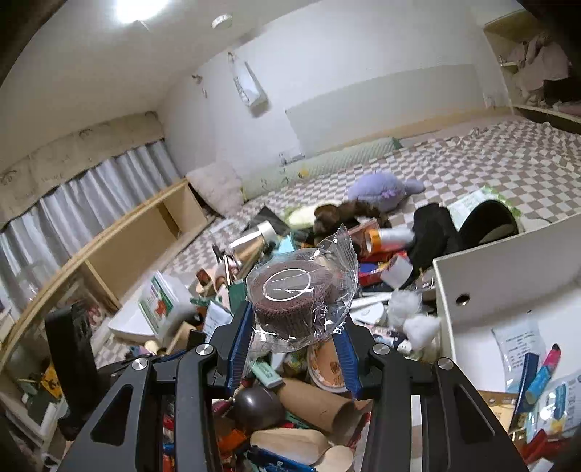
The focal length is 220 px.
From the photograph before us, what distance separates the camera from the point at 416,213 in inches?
16.66

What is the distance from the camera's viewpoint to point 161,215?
3.828 feet

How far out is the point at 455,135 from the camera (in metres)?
0.741

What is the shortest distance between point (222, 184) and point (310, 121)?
592mm

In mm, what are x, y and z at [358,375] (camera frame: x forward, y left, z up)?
(66, -22, -43)

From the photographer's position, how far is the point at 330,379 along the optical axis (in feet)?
0.748

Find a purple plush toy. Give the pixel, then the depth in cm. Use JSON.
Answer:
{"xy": [378, 187], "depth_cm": 49.7}

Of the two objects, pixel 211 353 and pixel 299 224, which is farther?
pixel 299 224

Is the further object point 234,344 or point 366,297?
point 366,297

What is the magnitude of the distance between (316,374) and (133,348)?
0.331 metres

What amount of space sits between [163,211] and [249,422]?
1.307m

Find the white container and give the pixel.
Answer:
(508, 276)

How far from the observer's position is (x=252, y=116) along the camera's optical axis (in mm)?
1119

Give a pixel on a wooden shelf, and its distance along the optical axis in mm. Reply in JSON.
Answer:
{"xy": [120, 247], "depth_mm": 883}

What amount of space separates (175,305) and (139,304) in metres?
0.112

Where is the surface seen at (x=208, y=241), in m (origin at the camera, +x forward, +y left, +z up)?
(0.956, 0.376, 0.037)

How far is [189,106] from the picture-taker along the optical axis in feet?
3.716

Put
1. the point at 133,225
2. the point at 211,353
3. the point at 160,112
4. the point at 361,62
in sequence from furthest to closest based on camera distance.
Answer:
the point at 160,112 → the point at 133,225 → the point at 361,62 → the point at 211,353

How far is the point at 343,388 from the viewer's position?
0.672 ft

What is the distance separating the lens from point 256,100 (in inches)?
38.42
